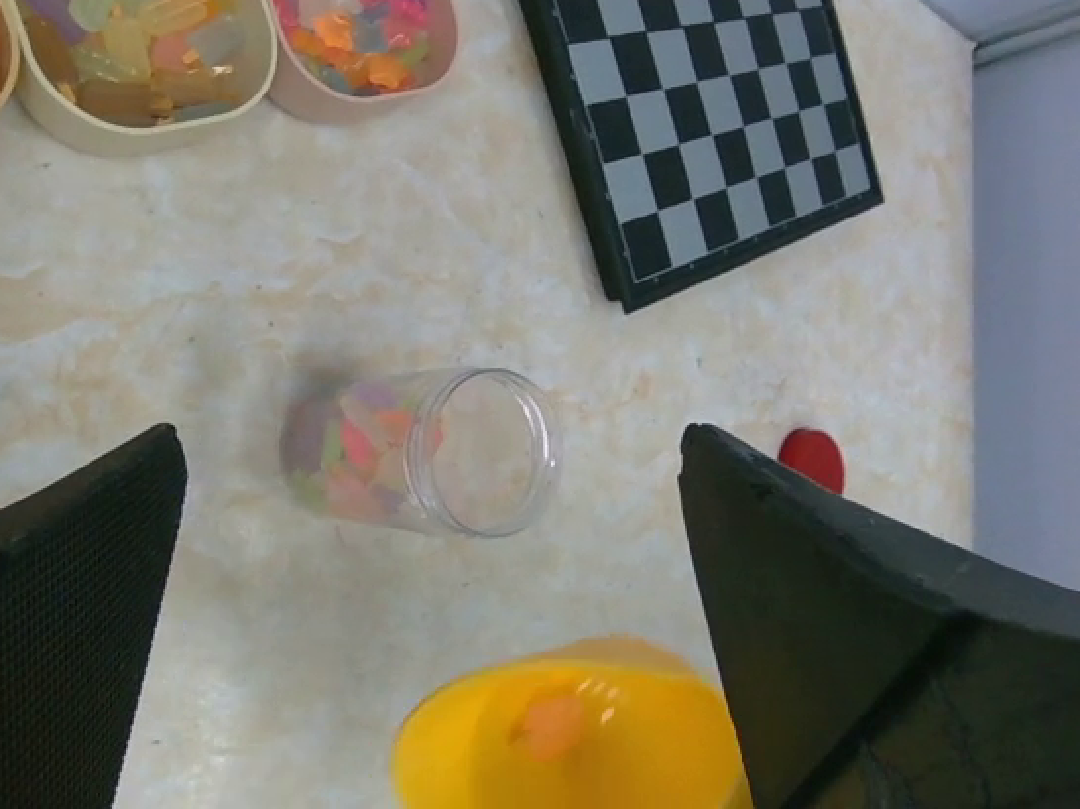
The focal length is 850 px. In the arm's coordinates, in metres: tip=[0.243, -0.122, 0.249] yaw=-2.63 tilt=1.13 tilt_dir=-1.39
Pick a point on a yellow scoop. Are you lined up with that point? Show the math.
Yellow scoop: at (583, 729)
Where the gripper would land if it went straight down: (101, 459)
Error right in the picture ~ 0.072 m
Error up in the picture ~ -0.068 m
Picture right, in the arm's axes = (cos(yaw), sin(yaw)) = (cos(-2.63), sin(-2.63)) = (-0.872, -0.490)
Picture up, in the arm's axes = (-sin(yaw), cos(yaw)) = (0.490, -0.872)
Move = error right * picture right + error up * picture up = 0.072 * (-0.872, -0.490) + (-0.068) * (0.490, -0.872) = (-0.096, 0.024) m
Target = tip + move = (0.243, -0.122) + (-0.096, 0.024) = (0.147, -0.098) m
Length of the move = sqrt((-0.096)**2 + 0.024**2) = 0.099 m
Lined up (within 0.02 m)? 0.099 >= 0.02, so no
